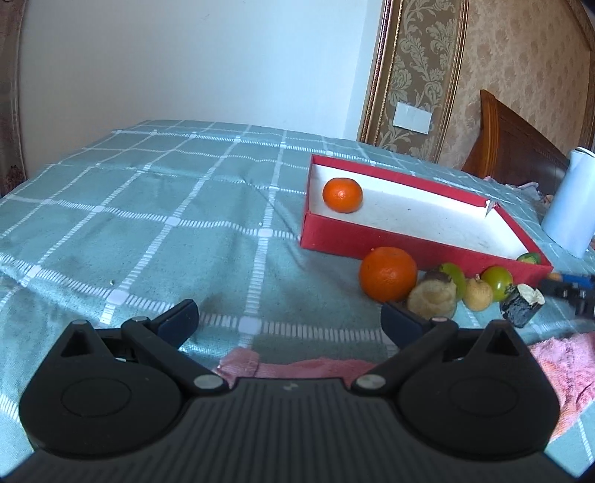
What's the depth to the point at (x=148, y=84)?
about 688 mm
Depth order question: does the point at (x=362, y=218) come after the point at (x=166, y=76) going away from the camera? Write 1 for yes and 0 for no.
0
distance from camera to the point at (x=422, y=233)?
about 296 mm
